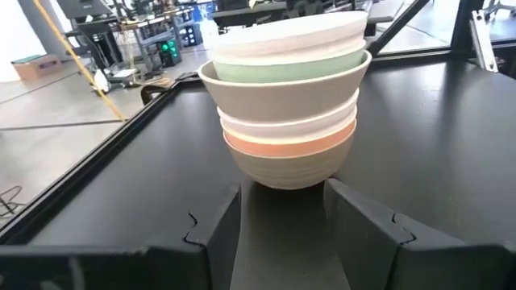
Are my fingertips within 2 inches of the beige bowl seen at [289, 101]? No
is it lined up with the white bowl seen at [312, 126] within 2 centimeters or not No
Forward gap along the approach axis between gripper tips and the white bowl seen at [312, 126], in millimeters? 126
